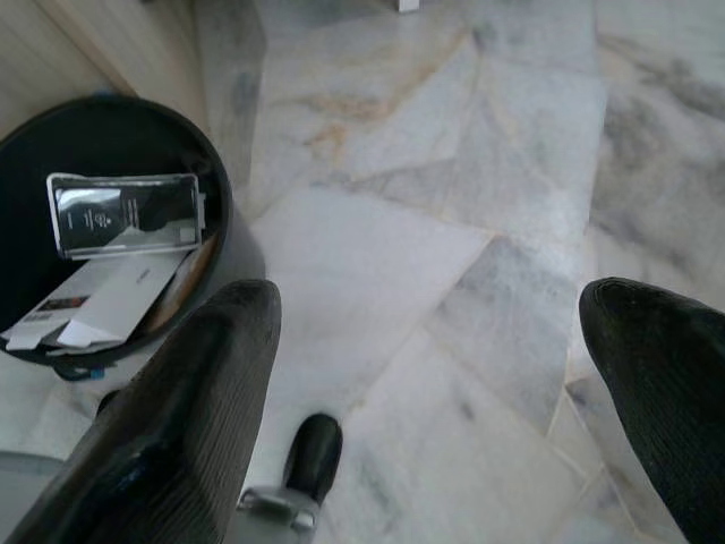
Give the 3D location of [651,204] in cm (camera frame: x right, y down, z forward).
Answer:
(48.0, -9.9, 73.7)

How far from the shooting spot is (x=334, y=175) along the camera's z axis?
0.765 meters

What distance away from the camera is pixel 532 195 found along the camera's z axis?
2.450 ft

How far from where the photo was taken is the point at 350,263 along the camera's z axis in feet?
2.402

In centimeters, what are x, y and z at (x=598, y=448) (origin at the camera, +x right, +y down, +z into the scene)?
(35.3, 26.4, 66.0)

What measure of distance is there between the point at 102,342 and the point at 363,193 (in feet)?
1.462

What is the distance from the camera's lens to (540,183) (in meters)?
0.750

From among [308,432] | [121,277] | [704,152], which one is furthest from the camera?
[704,152]

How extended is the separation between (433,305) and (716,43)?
27.13 inches

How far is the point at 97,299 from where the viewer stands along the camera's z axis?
487mm

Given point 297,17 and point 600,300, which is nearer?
point 600,300

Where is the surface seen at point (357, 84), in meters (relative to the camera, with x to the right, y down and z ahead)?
(0.004, -0.314, 0.799)

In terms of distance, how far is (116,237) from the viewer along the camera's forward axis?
56.9 cm

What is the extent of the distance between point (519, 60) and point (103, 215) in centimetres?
70.3

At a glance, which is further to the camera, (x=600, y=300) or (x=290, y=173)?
(x=290, y=173)

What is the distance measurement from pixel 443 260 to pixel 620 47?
505 mm

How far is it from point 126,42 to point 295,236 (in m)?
0.340

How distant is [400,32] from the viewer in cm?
81.7

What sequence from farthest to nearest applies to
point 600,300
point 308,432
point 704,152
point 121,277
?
point 704,152 → point 308,432 → point 121,277 → point 600,300

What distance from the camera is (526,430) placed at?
0.671 m

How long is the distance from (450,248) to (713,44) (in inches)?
23.70

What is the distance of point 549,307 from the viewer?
71.0 cm

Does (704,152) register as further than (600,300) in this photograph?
Yes
